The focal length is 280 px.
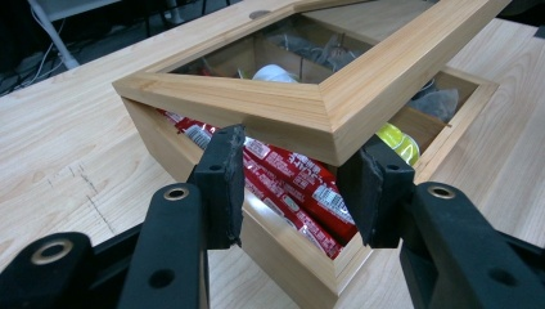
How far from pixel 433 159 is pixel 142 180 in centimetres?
24.8

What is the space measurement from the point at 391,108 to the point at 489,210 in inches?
8.02

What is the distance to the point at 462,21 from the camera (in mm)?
138

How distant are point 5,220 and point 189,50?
0.728 ft

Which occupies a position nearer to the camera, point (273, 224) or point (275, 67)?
point (273, 224)

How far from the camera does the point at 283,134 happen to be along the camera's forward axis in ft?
0.33

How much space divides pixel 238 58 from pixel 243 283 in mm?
218

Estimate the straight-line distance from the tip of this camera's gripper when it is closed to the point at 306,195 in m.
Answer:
0.09

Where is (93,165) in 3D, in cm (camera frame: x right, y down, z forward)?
(-18.4, 1.1, 28.4)

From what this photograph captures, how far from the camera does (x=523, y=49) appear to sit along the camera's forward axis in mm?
418

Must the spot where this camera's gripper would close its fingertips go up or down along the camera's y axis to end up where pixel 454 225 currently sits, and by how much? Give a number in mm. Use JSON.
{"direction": "down", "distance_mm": 20}

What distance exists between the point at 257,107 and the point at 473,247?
0.270 feet

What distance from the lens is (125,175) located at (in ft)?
0.90

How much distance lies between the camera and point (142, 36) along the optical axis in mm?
1931

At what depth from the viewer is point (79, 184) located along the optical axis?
0.27 metres

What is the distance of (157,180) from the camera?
0.27 m

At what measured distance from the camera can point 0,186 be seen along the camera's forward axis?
269 millimetres

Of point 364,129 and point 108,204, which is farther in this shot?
point 108,204

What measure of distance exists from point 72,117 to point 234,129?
33.0cm

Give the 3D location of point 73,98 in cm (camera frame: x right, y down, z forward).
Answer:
(-26.1, -7.4, 36.3)

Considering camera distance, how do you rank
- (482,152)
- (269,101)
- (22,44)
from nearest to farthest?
(269,101) < (482,152) < (22,44)

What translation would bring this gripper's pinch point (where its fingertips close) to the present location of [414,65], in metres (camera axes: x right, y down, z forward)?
(0.052, -0.031, 0.002)

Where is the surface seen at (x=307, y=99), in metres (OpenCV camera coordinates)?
(0.013, -0.020, 0.104)

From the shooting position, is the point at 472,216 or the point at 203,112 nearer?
the point at 472,216

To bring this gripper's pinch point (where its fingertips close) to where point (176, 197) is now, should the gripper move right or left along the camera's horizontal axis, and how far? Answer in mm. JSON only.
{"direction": "left", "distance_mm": 30}

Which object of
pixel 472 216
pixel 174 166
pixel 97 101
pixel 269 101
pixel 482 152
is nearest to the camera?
pixel 472 216

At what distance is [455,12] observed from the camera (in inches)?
5.95
